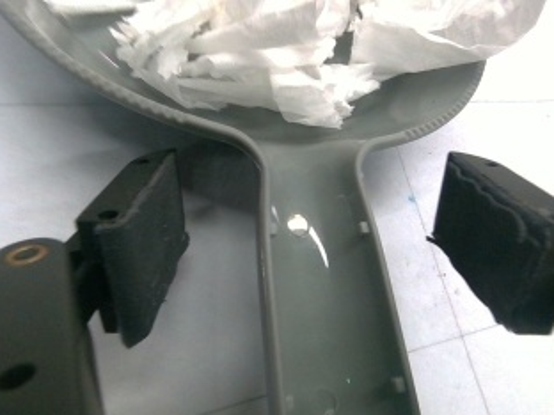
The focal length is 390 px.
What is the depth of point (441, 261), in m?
0.137
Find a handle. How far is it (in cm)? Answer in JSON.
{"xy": [341, 383], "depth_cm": 7.7}
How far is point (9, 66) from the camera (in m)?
0.115
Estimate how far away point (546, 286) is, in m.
0.074
